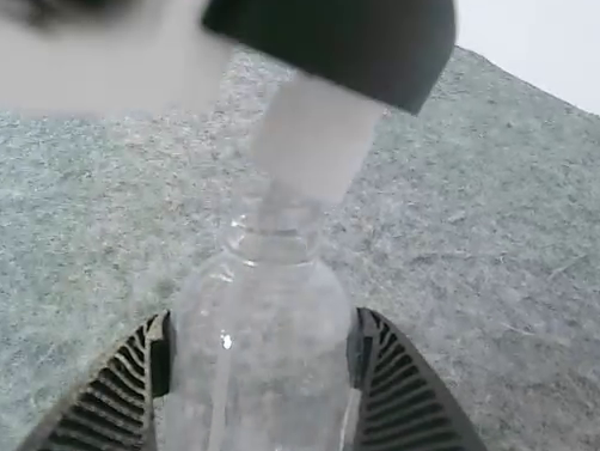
the spot at pixel (144,214) vs the spot at pixel (153,303) depth delta (metres) = 0.041
the spot at pixel (368,413) camera distance (metres) = 0.096
the spot at pixel (267,320) camera depth (metres) = 0.119
depth at the spot at pixel (69,280) (metres) = 0.270
depth at the spot at pixel (116,142) (metres) = 0.350
